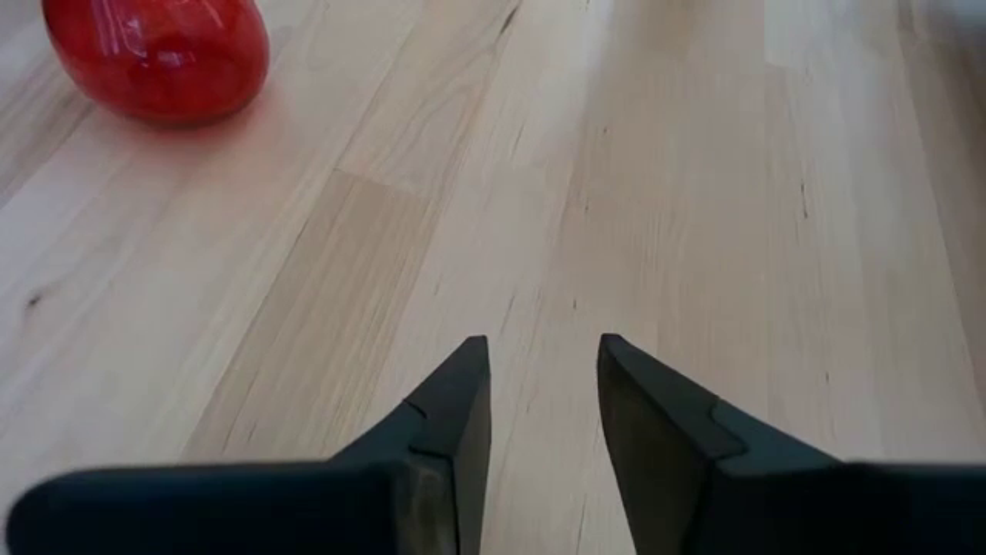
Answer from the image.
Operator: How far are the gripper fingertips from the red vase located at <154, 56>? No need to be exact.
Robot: 17 centimetres
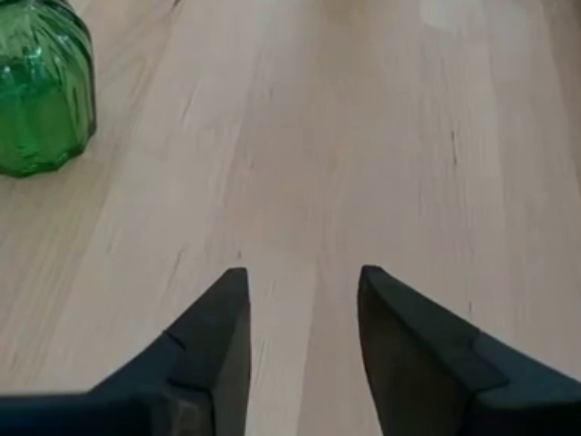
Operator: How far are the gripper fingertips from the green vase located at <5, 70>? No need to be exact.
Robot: 13 centimetres
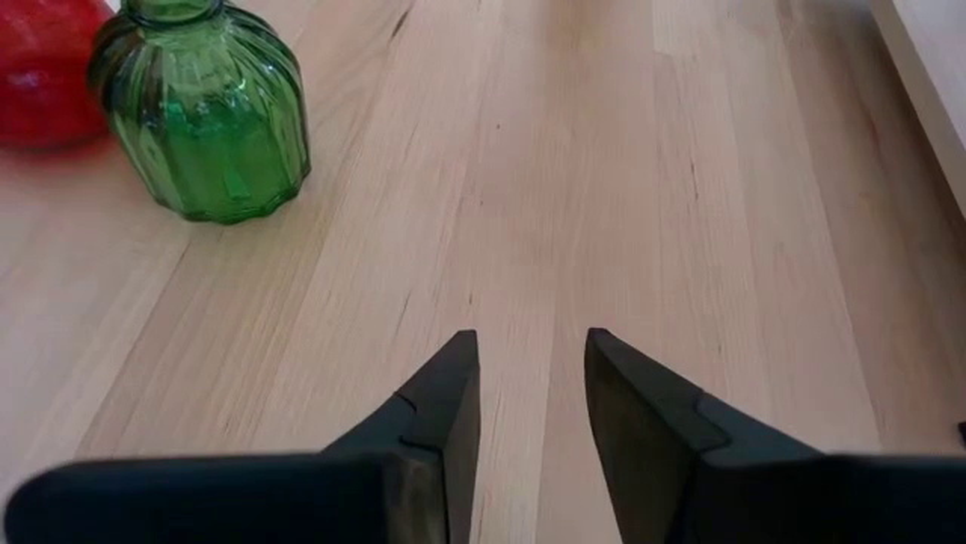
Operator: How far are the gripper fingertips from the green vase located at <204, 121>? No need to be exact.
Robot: 13 centimetres
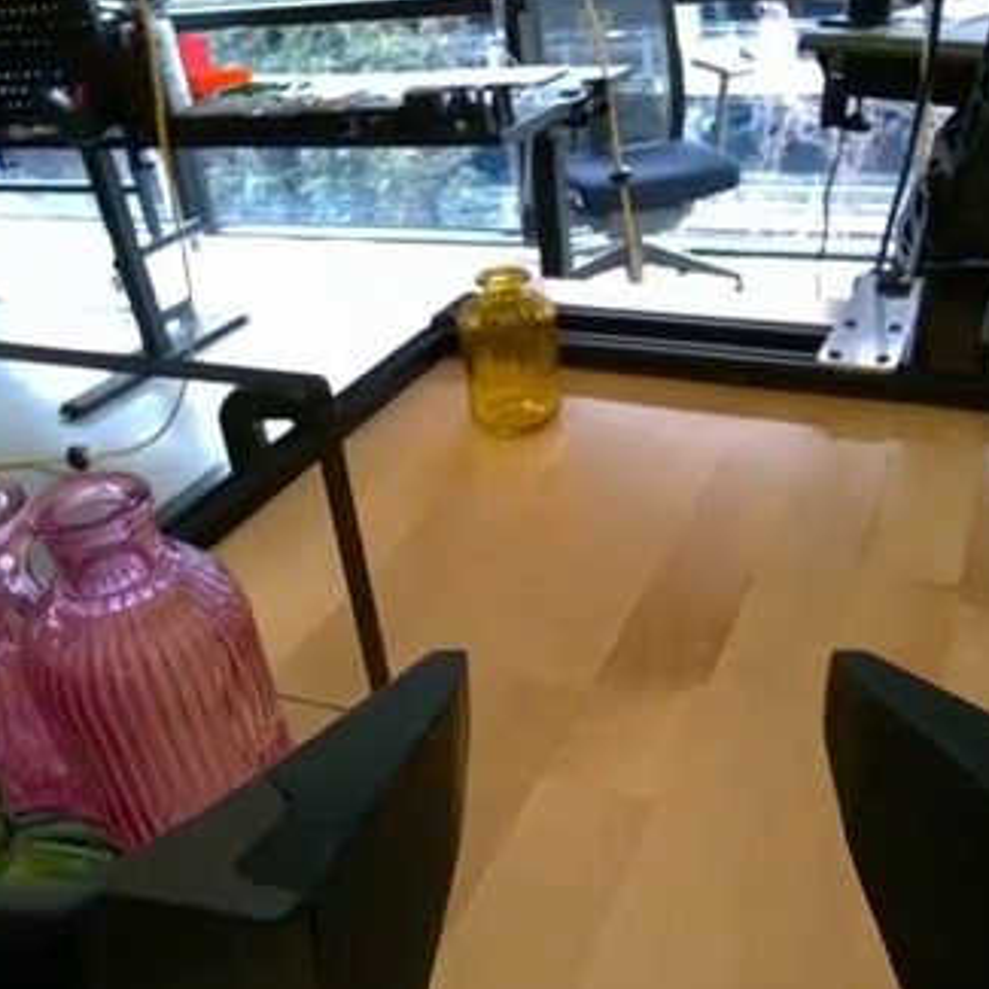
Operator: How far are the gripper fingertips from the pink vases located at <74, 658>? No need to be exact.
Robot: 20 centimetres
